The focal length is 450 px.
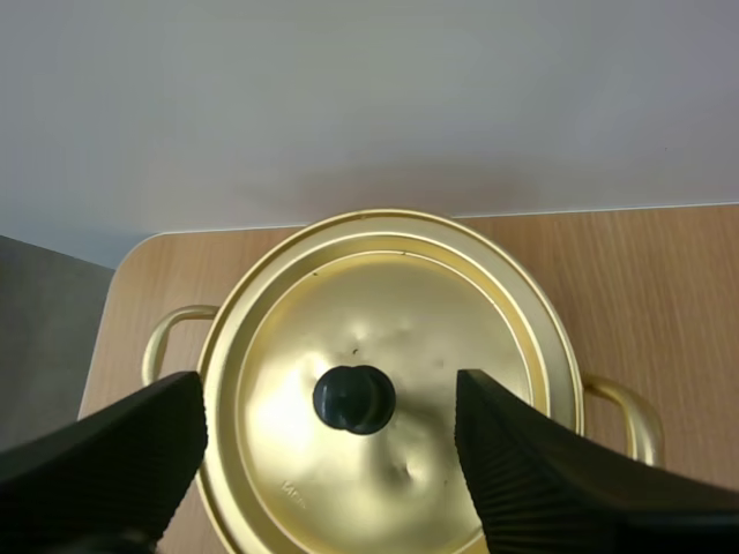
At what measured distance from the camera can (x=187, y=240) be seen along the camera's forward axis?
34.8 centimetres

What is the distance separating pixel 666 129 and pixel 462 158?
8.2 centimetres

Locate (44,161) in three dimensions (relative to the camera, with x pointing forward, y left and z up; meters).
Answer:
(0.234, 0.176, 0.061)

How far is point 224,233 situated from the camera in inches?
13.27

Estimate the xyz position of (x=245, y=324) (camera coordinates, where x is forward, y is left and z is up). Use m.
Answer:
(0.209, 0.062, -0.023)

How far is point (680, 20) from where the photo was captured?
12.4 centimetres

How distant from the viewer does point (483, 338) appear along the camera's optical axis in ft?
0.605

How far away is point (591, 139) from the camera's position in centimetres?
18.4

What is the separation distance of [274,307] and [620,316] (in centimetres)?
17.8

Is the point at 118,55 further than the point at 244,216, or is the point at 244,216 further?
the point at 244,216

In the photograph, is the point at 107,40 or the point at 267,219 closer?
the point at 107,40

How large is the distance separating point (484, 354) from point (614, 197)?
123 millimetres

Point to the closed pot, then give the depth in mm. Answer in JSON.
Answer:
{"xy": [557, 337], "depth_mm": 172}

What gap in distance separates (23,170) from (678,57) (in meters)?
0.311

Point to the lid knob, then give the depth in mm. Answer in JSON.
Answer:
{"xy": [355, 399], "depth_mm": 169}

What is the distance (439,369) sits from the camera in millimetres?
184

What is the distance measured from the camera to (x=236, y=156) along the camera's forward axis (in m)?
0.219

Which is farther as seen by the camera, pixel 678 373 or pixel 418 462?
pixel 678 373

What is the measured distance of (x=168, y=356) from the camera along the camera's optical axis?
323mm
